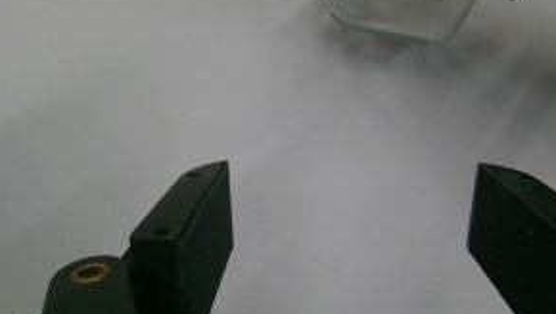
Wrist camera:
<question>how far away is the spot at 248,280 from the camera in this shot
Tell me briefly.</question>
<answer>Maybe 15.9 cm.</answer>
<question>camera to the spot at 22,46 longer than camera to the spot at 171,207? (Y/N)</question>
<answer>Y.</answer>
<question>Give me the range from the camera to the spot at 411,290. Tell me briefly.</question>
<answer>17.1 cm, roughly.</answer>
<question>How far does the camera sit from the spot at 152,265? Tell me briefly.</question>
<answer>Approximately 7.0 cm.</answer>
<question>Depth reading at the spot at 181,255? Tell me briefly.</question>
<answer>Maybe 6.9 cm.</answer>
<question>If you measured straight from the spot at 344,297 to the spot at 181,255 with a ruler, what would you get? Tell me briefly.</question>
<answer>Straight line: 11.1 cm.</answer>
